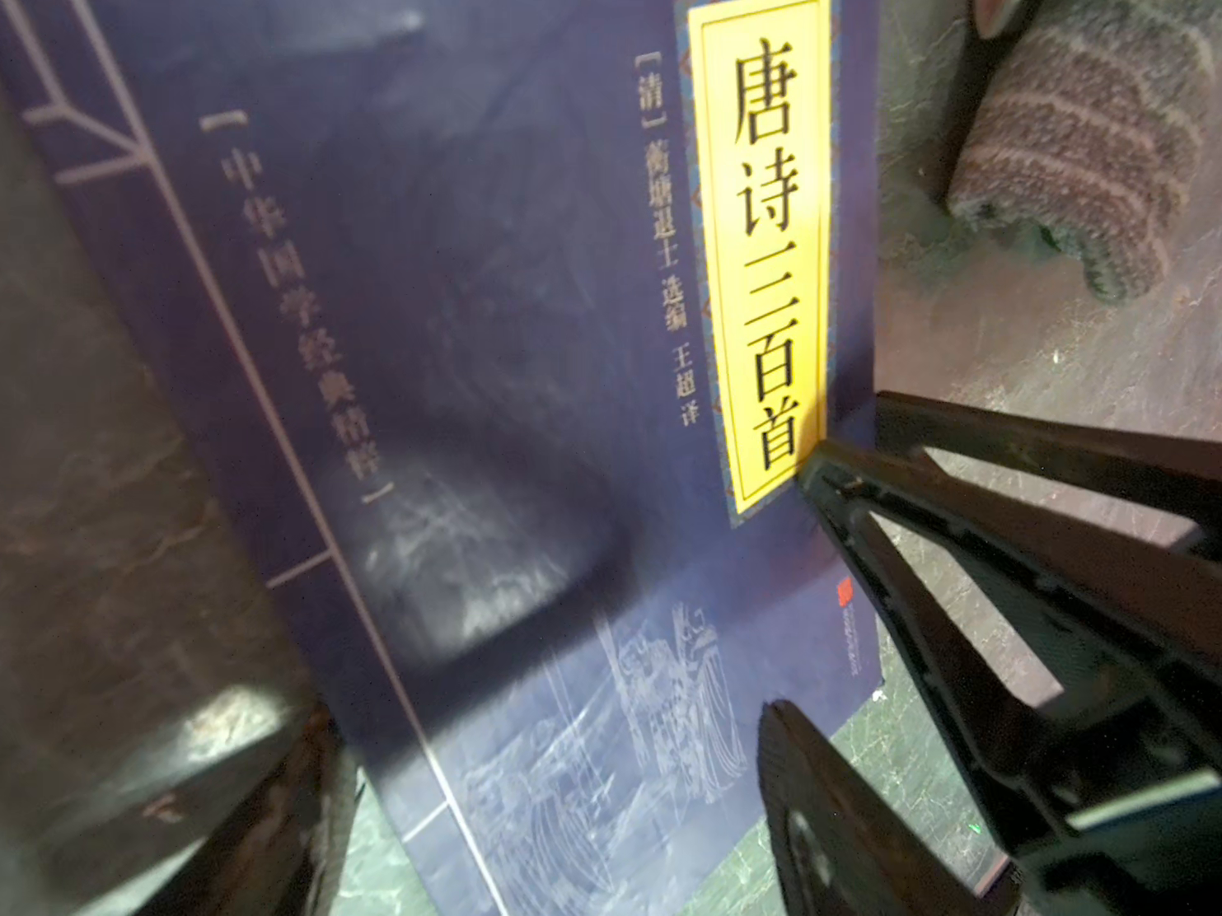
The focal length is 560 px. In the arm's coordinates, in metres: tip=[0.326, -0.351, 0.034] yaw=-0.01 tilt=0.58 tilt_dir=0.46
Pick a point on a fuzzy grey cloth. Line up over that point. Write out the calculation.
Fuzzy grey cloth: pixel (1083, 142)
Going straight down, the gripper lands at: (528, 691)
Offset right in the picture ~ 0.141 m
Offset up in the picture ~ 0.101 m
Picture right, in the arm's axes = (cos(yaw), sin(yaw)) = (cos(-0.01), sin(-0.01)) = (1.000, -0.010)
Picture up, in the arm's axes = (-sin(yaw), cos(yaw)) = (0.010, 1.000)
Move = offset right * picture right + offset up * picture up = 0.141 * (1.000, -0.010) + 0.101 * (0.010, 1.000) = (0.142, 0.100) m
Goal = tip + move = (0.326, -0.351) + (0.142, 0.100) = (0.468, -0.251) m
Length of the move = sqrt(0.142**2 + 0.100**2) = 0.174 m
Lined up to begin with (within 0.02 m)? 0.174 >= 0.02, so no
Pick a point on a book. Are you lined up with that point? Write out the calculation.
Book: pixel (468, 186)
Going straight down, the gripper lands at: (528, 691)
Offset right in the picture ~ -0.010 m
Offset up in the picture ~ 0.083 m
Picture right, in the arm's axes = (cos(yaw), sin(yaw)) = (cos(-0.01), sin(-0.01)) = (1.000, -0.010)
Picture up, in the arm's axes = (-sin(yaw), cos(yaw)) = (0.010, 1.000)
Move = offset right * picture right + offset up * picture up = -0.010 * (1.000, -0.010) + 0.083 * (0.010, 1.000) = (-0.009, 0.083) m
Goal = tip + move = (0.326, -0.351) + (-0.009, 0.083) = (0.317, -0.268) m
Length of the move = sqrt((-0.009)**2 + 0.083**2) = 0.083 m
Lined up (within 0.02 m)? 0.083 >= 0.02, so no
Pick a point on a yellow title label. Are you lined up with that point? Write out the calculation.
Yellow title label: pixel (759, 39)
Going straight down, the gripper lands at: (528, 691)
Offset right in the picture ~ 0.042 m
Offset up in the picture ~ 0.108 m
Picture right, in the arm's axes = (cos(yaw), sin(yaw)) = (cos(-0.01), sin(-0.01)) = (1.000, -0.010)
Picture up, in the arm's axes = (-sin(yaw), cos(yaw)) = (0.010, 1.000)
Move = offset right * picture right + offset up * picture up = 0.042 * (1.000, -0.010) + 0.108 * (0.010, 1.000) = (0.043, 0.108) m
Goal = tip + move = (0.326, -0.351) + (0.043, 0.108) = (0.369, -0.243) m
Length of the move = sqrt(0.043**2 + 0.108**2) = 0.116 m
Lined up (within 0.02 m)? 0.116 >= 0.02, so no
